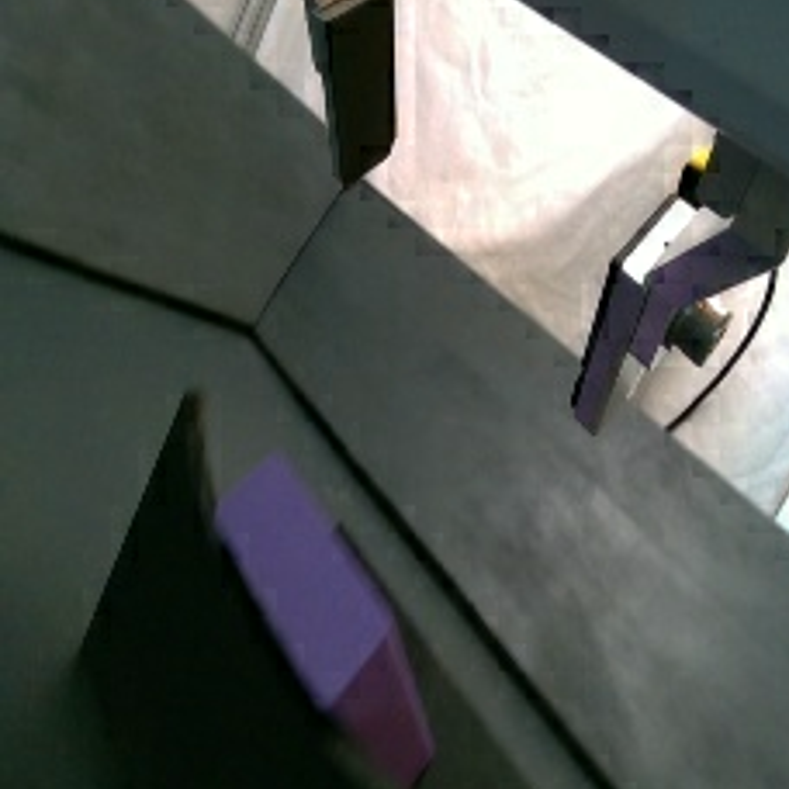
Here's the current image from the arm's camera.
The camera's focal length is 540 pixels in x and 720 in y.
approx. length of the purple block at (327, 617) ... 10.4 cm
